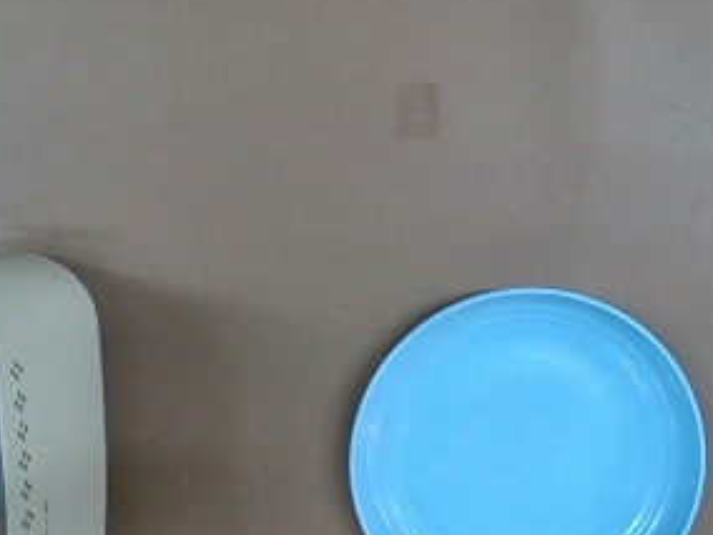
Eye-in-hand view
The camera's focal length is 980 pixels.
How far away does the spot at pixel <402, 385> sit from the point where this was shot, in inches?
21.6 inches

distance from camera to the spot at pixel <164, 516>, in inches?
22.3 inches

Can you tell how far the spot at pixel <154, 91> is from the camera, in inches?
21.7 inches

